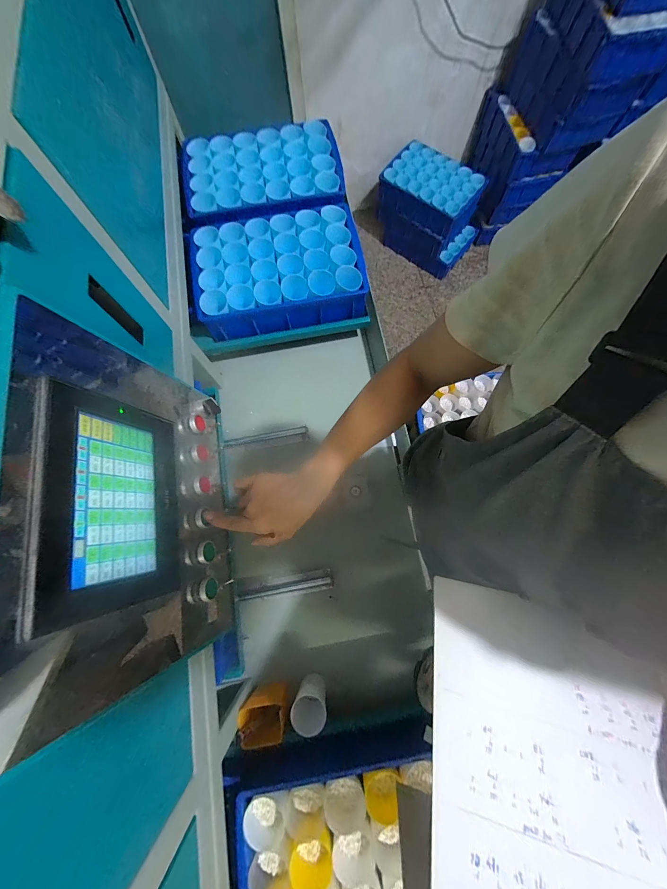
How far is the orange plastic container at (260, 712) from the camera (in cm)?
59.3
